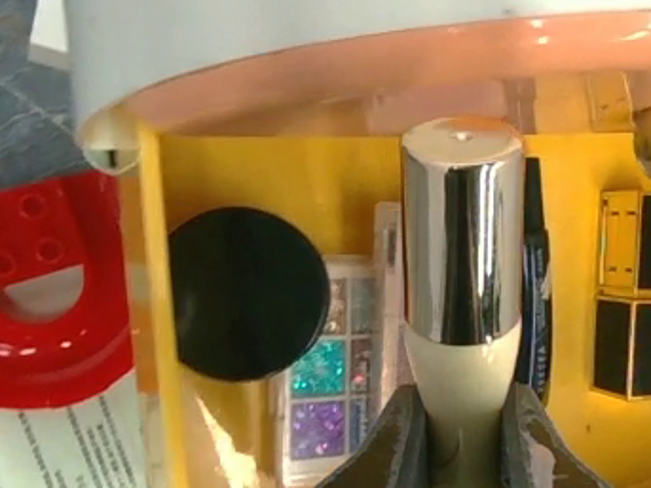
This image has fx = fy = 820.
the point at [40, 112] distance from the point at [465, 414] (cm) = 25.1
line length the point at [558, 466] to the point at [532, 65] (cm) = 6.4
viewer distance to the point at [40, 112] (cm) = 33.0
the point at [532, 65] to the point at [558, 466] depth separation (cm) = 3.1
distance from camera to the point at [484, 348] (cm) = 11.8
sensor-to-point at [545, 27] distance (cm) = 12.2
